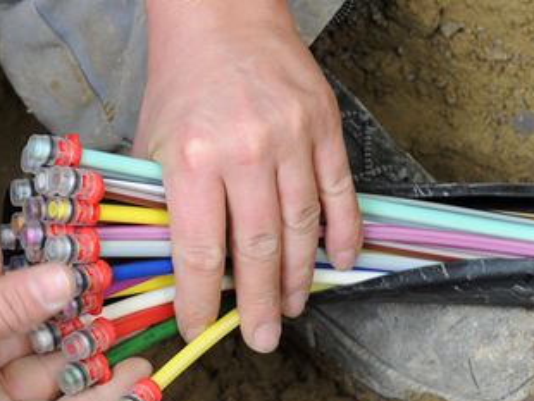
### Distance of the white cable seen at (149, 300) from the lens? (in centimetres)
84.9 centimetres

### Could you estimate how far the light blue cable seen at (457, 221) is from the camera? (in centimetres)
84.9 centimetres

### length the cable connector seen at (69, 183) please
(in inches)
1.3 inches

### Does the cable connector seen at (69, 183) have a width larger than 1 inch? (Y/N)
N

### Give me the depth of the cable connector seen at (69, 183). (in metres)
0.801 metres

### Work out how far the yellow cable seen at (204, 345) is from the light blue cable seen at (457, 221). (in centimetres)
14.0 centimetres

